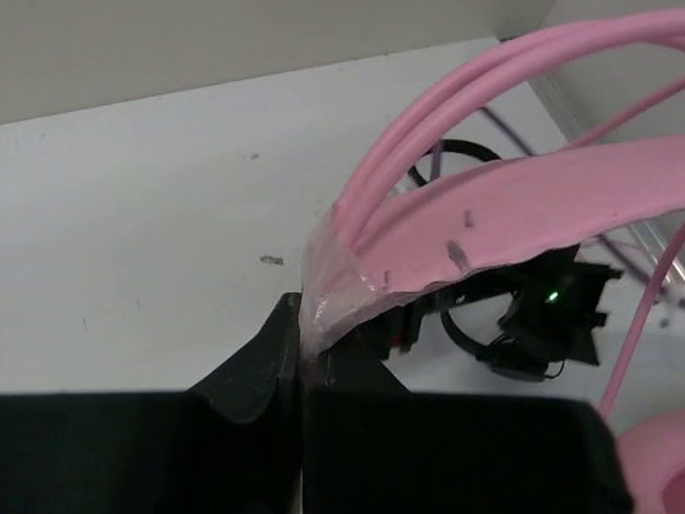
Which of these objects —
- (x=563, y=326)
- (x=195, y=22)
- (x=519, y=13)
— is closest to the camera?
(x=563, y=326)

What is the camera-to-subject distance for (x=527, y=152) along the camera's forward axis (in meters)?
0.84

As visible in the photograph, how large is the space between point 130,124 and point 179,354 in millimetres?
350

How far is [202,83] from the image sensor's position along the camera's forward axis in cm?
76.6

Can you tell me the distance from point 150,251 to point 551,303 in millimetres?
484

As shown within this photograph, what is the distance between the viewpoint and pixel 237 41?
71.9cm

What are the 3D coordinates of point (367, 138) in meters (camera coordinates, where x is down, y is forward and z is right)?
(-0.185, 0.791, 0.039)

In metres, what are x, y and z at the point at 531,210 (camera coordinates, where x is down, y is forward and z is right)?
(-0.010, 0.112, 0.042)

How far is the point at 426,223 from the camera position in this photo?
0.11 meters

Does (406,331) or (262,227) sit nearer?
(406,331)

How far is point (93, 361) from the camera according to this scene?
0.58 m

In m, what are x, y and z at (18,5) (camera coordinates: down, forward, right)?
(-0.280, 0.550, -0.361)

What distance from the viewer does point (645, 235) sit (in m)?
0.82

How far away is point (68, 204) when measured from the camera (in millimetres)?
655

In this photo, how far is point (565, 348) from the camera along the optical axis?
0.41 m

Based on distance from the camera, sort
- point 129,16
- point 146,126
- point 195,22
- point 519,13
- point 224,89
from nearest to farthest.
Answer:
point 129,16, point 195,22, point 146,126, point 224,89, point 519,13

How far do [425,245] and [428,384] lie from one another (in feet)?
1.85

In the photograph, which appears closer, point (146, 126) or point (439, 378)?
point (439, 378)

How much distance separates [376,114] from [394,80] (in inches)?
3.36

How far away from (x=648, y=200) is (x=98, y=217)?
2.203 ft

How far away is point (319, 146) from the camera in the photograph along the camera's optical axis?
2.520 ft

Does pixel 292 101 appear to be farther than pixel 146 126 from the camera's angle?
Yes

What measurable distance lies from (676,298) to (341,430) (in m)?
0.43
